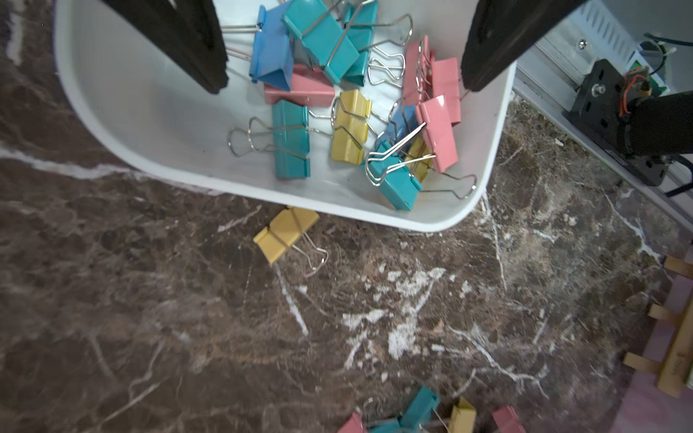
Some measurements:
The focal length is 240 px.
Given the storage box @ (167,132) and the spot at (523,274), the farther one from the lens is the spot at (523,274).
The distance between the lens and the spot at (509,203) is 27.5 centimeters.
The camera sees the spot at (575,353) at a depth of 35.2 centimeters.
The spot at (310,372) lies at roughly 23.2 centimeters from the camera.
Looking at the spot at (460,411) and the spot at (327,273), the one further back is the spot at (460,411).
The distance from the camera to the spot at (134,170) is 17.0 centimeters.
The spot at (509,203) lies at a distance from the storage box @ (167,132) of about 32.7 centimeters.
